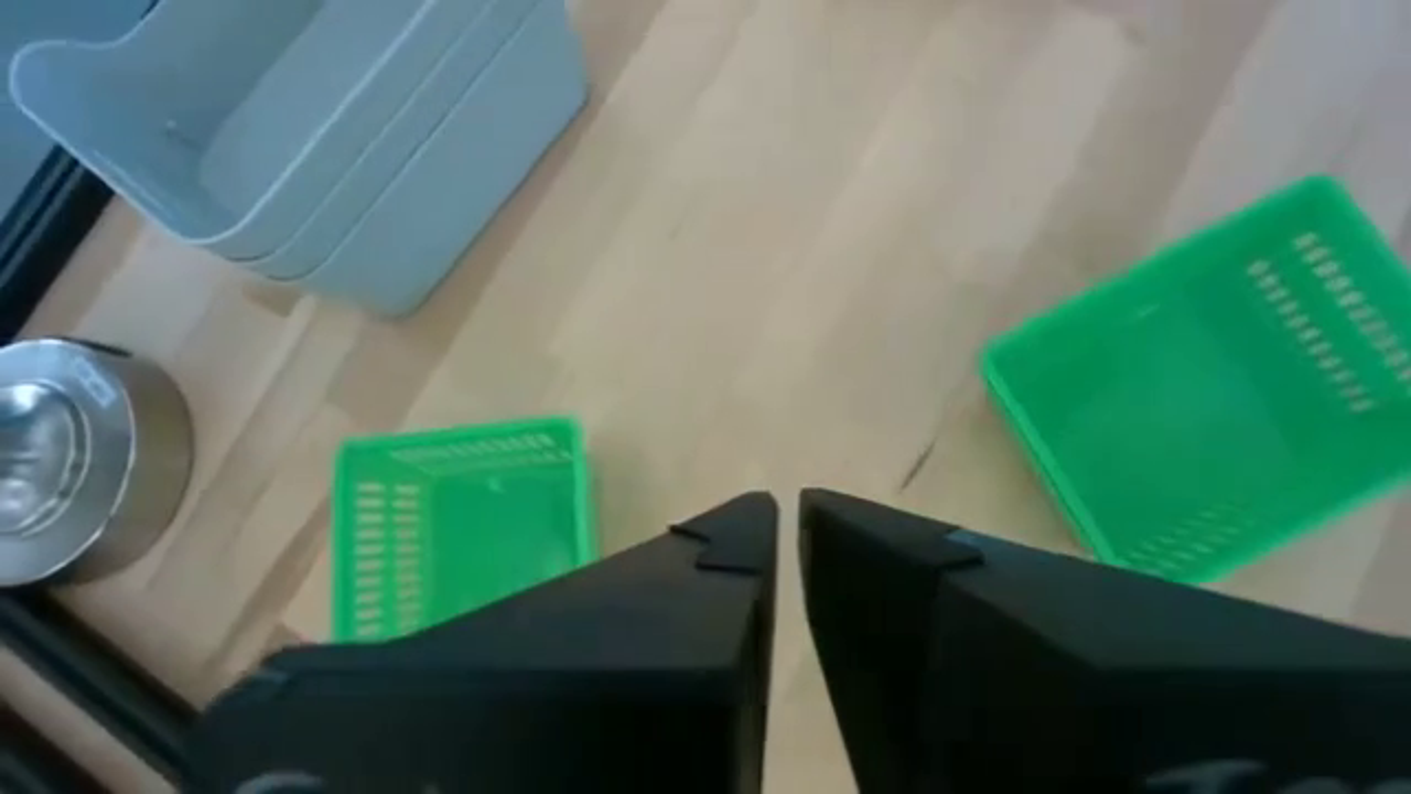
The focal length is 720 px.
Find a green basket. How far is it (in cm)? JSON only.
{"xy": [1198, 389], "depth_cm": 35.1}
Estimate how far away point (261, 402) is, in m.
0.384
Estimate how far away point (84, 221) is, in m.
0.404
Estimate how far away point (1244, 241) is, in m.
0.314
